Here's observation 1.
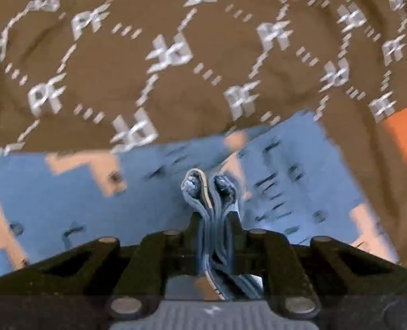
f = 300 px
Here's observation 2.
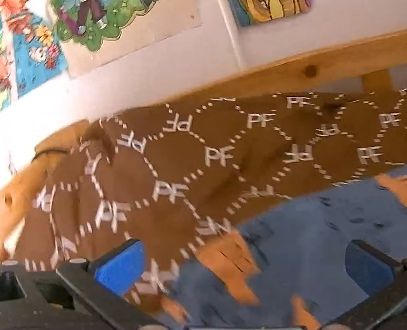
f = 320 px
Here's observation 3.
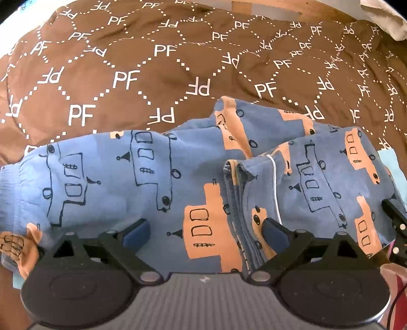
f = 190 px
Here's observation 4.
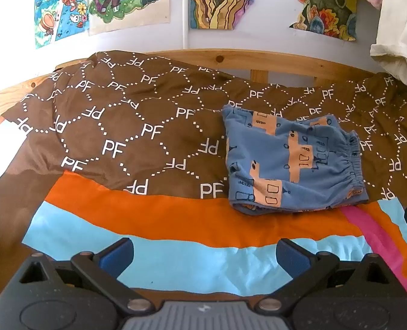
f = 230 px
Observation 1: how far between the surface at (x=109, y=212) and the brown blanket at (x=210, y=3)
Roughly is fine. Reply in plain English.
The segment joining the surface at (x=109, y=212) and the brown blanket at (x=210, y=3) has a length of 189 mm.
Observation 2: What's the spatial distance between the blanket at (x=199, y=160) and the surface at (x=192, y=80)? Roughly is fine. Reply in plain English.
The 3D distance between the blanket at (x=199, y=160) and the surface at (x=192, y=80) comes to 221 mm.
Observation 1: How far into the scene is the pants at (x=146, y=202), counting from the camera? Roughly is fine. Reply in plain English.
The pants at (x=146, y=202) are at a depth of 193 mm.
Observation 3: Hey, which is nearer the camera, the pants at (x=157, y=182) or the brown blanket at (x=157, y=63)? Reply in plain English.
Of the pants at (x=157, y=182) and the brown blanket at (x=157, y=63), the camera is closer to the pants.
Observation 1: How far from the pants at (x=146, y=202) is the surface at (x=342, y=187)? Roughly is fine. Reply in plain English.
The real-world distance between the surface at (x=342, y=187) and the pants at (x=146, y=202) is approximately 160 mm.
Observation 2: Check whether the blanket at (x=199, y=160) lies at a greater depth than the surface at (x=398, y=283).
yes
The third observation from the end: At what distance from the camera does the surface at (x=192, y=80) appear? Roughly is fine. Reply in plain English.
The surface at (x=192, y=80) is at a depth of 522 mm.
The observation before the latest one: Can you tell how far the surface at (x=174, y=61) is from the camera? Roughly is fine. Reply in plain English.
Measured from the camera, the surface at (x=174, y=61) is 215 mm away.
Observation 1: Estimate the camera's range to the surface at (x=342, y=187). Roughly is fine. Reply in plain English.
The image puts the surface at (x=342, y=187) at a depth of 231 mm.
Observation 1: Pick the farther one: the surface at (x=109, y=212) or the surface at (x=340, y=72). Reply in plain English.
When the surface at (x=109, y=212) and the surface at (x=340, y=72) are compared by camera distance, the farther is the surface at (x=340, y=72).
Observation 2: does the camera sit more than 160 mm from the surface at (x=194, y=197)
yes
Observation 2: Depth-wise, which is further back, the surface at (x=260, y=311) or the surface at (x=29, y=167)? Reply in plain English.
Between the surface at (x=29, y=167) and the surface at (x=260, y=311), the one that lies farther from the camera is the surface at (x=29, y=167).
